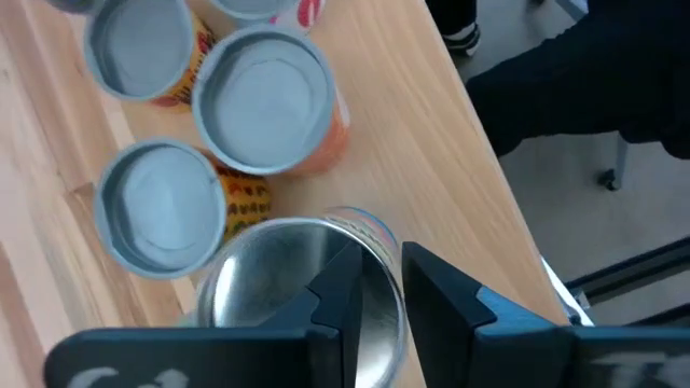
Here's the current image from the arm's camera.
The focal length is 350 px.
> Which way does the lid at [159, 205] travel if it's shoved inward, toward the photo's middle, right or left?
right
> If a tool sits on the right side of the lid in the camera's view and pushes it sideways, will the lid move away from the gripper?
yes
